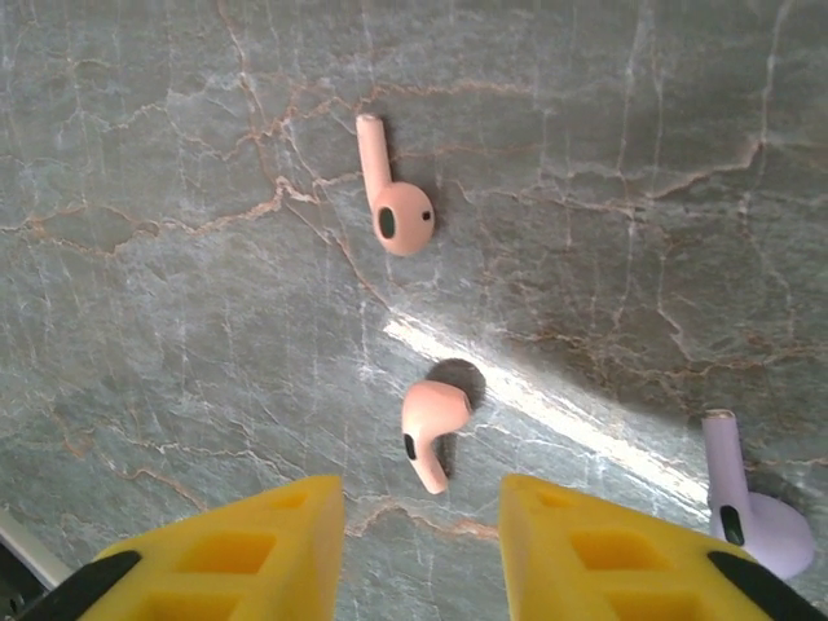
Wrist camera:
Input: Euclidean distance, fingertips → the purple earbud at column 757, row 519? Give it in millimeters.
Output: Approx. 63 millimeters.
